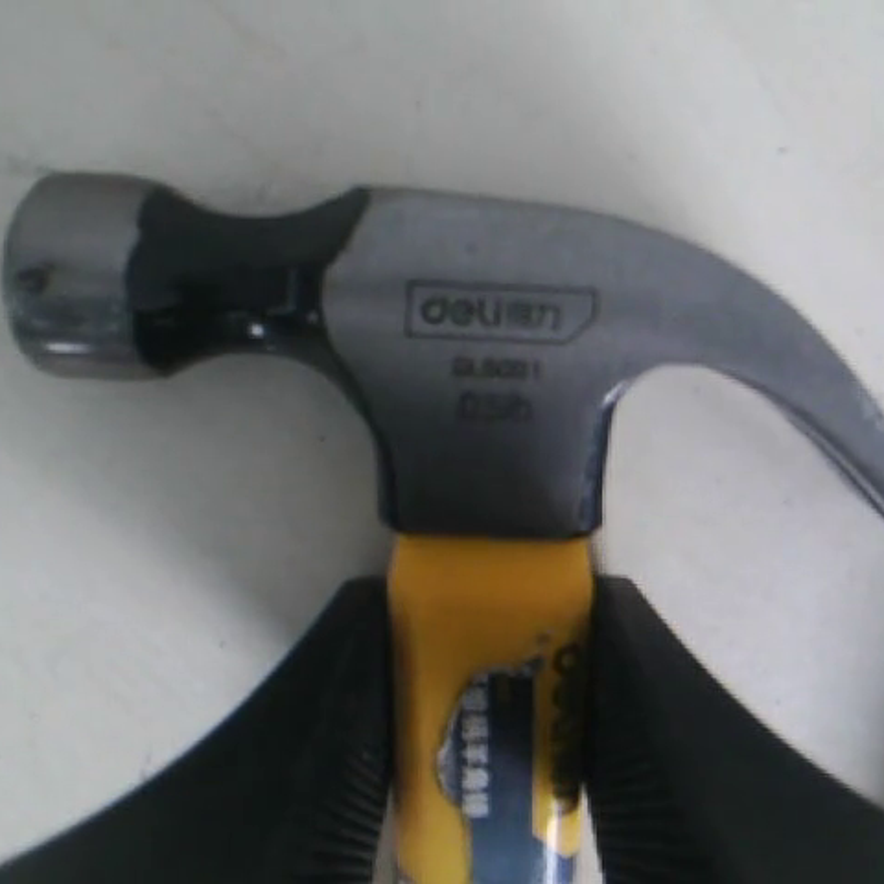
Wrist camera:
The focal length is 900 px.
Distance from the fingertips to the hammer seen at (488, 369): 4.1 cm.
